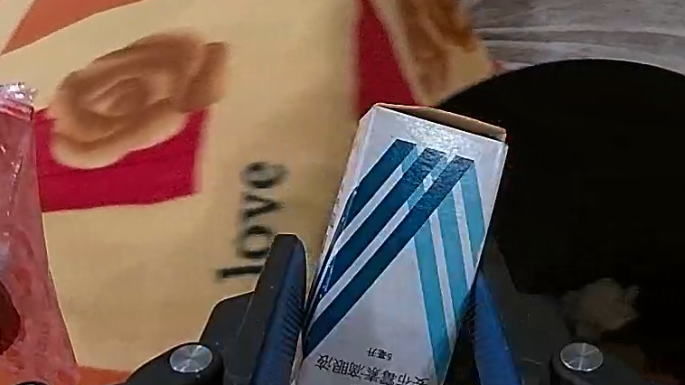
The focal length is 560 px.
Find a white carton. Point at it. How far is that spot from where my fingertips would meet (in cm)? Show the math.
Where the fingertips would meet: at (377, 266), depth ≈ 12.9 cm
White carton: at (420, 181), depth ≈ 10.7 cm
Forward = object depth - fingertip depth = 10.7 - 12.9 = -2.2 cm
Right of the fingertips ≈ 0.8 cm
Down from the fingertips ≈ -2.3 cm
Distance = √(forward² + right² + down²) = √((-2.2)² + 0.8² + (-2.3)²) = 3.3 cm
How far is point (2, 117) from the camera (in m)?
0.124
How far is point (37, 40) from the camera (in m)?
0.406
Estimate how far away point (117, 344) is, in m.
0.197
